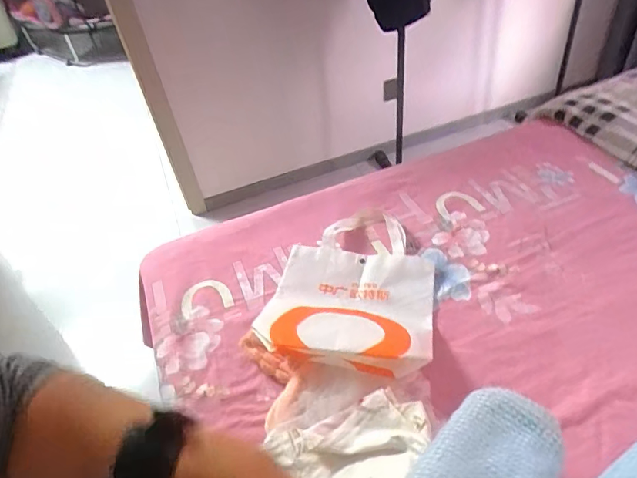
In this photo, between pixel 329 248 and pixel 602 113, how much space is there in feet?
2.62

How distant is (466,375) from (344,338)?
24.3cm

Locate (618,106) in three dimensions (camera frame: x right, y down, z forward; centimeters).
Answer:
(74.5, -32.8, 112.7)

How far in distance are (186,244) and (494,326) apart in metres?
0.72

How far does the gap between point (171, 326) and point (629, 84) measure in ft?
3.98

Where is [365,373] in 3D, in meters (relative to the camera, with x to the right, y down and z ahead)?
(0.076, 0.215, 0.742)

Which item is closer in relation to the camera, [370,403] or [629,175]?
[370,403]

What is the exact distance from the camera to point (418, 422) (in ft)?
2.19

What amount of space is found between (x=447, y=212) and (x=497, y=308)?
27.8cm

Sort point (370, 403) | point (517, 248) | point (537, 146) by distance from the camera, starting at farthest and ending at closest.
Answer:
point (537, 146), point (517, 248), point (370, 403)

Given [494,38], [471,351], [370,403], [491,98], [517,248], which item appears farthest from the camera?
[491,98]

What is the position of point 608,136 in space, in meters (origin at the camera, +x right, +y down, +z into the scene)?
(0.733, -0.260, 1.148)

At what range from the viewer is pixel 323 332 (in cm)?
77.4

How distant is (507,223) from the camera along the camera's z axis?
1.10 m

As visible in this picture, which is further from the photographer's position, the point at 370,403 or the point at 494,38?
the point at 494,38

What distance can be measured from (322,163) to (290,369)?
1409 mm

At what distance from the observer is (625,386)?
75.9cm

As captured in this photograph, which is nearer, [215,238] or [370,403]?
[370,403]

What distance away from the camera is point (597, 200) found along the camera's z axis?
43.53 inches

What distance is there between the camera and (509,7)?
1.74 metres

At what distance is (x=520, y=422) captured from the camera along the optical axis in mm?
505

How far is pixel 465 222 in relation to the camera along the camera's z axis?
1081 millimetres

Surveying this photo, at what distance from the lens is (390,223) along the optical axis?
105.4 centimetres
